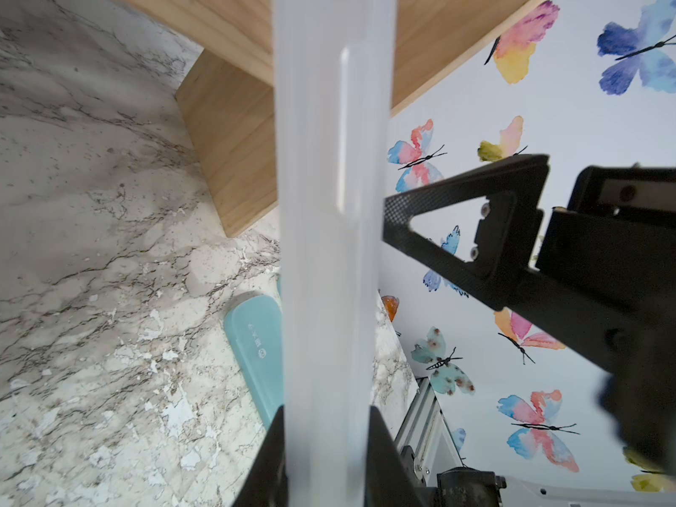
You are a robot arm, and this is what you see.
For this image, determine the depth of the spot at pixel 659,132. [millimetres] Roughly is fine. 457 millimeters
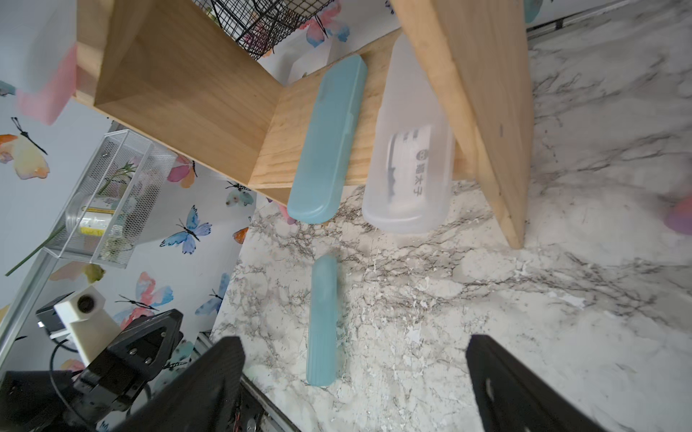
For this image, determine the depth of the spot at pixel 472,361. [millimetres] Roughly is fine. 91 millimeters
